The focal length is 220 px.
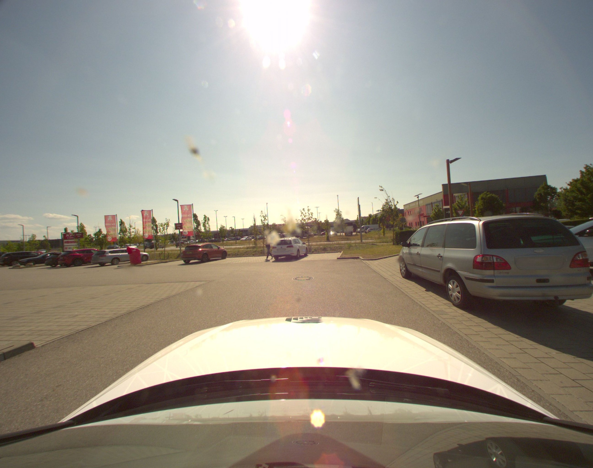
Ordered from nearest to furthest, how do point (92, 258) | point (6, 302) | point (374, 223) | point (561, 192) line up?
point (6, 302)
point (92, 258)
point (561, 192)
point (374, 223)

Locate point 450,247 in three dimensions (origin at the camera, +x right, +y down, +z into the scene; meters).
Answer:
(3.03, 0.30, 4.48)

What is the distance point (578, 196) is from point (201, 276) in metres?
32.0

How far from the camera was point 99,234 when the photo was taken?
34.2m

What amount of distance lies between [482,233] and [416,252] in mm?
2225

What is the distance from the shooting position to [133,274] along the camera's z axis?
39.0 ft

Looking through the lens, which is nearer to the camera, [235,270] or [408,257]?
[408,257]

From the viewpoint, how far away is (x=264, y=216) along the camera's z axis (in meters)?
25.0

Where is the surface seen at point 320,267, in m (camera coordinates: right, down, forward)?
(0.94, 1.58, 10.29)

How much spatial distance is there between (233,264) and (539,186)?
74513mm

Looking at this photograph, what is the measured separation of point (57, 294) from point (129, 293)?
10.3 feet

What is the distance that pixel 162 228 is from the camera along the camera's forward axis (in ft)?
94.1

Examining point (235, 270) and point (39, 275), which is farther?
point (39, 275)

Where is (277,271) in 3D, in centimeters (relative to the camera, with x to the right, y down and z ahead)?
(-99, 165, 950)

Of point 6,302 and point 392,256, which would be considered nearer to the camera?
point 6,302

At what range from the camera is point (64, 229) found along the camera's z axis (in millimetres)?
62116

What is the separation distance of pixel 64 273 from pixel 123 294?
1451cm

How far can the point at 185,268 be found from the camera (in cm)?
1361

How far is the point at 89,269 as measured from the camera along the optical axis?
54.6 ft

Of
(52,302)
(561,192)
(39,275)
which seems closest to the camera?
(52,302)

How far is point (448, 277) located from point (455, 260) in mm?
517

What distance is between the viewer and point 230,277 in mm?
8764

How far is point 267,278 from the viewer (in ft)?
26.3
